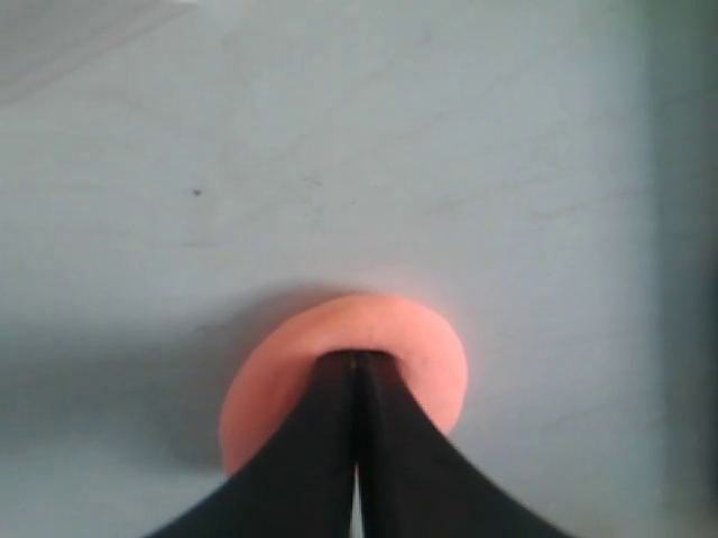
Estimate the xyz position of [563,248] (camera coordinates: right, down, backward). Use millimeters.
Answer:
(38, 1, -103)

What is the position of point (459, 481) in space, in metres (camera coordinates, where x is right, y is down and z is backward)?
(0.013, 0.030, -0.070)

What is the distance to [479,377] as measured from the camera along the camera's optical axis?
114 mm

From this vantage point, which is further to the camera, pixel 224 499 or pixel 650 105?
pixel 650 105

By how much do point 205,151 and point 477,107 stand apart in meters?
0.05

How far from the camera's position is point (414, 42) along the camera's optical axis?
0.09 m

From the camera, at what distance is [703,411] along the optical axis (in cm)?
11.7

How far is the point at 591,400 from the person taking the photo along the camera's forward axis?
11.6cm

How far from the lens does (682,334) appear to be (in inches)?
4.31

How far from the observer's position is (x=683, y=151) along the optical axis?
0.10 meters

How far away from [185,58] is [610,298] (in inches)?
3.46

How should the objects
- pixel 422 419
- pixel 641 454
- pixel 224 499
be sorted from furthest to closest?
pixel 641 454
pixel 422 419
pixel 224 499

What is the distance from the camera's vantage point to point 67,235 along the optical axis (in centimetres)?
10.2

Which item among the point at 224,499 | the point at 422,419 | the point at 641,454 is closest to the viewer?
the point at 224,499

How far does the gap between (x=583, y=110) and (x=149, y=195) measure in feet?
0.25

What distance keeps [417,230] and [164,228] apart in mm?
47

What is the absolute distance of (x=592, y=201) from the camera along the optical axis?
99mm

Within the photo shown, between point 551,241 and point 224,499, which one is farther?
point 551,241

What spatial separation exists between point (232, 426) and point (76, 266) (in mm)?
44

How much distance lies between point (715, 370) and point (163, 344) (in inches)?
4.38

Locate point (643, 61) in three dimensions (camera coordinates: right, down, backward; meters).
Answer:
(0.046, -0.029, -0.090)

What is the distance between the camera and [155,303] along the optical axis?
0.354 feet

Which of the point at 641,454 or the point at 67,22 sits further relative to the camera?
the point at 641,454
